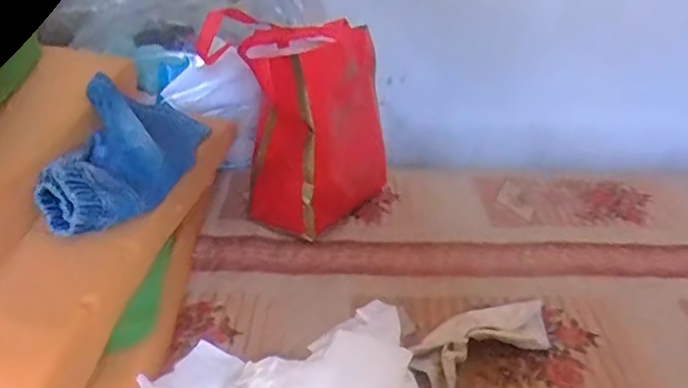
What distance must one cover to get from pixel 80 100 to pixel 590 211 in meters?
0.942

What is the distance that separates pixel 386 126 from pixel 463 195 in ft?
2.931

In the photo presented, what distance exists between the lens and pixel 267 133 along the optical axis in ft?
3.495

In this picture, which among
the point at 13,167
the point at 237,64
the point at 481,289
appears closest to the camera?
the point at 13,167

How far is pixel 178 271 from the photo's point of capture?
89.0 centimetres

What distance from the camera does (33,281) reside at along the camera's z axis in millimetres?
621

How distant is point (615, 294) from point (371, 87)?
51.7 cm

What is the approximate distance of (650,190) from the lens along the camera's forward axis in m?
1.237

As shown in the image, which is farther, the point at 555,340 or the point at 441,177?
the point at 441,177

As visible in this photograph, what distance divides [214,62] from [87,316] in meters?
0.597

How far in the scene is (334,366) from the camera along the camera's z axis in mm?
746

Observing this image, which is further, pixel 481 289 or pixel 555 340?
pixel 481 289

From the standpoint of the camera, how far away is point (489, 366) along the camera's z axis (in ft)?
2.624

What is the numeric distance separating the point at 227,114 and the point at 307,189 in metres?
0.294

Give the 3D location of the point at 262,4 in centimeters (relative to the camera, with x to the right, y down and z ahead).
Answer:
(-16.3, -37.7, 123.5)

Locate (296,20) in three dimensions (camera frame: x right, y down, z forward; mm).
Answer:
(-97, -354, 1263)

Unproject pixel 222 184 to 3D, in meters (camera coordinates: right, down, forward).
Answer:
(-0.227, -0.017, 1.158)

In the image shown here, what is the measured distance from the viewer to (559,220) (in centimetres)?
109.6

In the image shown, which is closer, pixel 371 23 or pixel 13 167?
pixel 13 167

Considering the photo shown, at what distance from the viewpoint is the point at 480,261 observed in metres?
1.016

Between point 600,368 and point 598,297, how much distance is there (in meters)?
0.151

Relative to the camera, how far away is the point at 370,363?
757mm

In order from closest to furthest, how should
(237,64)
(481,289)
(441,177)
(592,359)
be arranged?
(592,359) < (481,289) < (237,64) < (441,177)
